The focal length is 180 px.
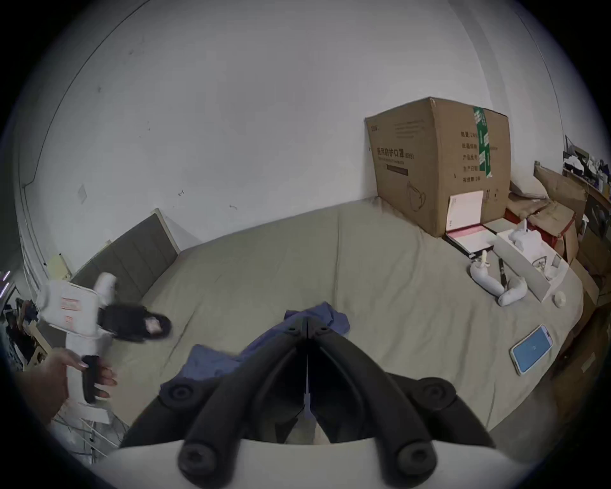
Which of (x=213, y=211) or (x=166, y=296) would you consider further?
(x=213, y=211)

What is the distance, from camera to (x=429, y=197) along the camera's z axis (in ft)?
1.813

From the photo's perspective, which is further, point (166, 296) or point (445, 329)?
point (166, 296)

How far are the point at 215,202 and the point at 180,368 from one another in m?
0.981

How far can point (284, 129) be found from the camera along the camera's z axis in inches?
35.01

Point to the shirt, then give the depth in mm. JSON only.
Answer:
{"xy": [212, 359], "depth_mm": 360}

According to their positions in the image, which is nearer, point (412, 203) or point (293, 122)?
point (412, 203)

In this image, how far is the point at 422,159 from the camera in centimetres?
52.0

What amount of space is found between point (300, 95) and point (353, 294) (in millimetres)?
1038

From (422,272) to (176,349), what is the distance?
0.773 meters

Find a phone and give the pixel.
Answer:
[531, 347]

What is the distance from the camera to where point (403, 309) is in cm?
37.3

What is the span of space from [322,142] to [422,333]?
101.9 cm

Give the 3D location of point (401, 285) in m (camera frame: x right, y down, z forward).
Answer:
(0.257, 0.110, 0.436)

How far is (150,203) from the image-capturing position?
100.1cm

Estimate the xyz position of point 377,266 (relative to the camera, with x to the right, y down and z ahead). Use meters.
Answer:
(0.221, 0.068, 0.526)

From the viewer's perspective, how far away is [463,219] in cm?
52.5

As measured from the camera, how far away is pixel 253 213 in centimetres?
111.8

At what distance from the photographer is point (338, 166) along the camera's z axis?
1.012 metres
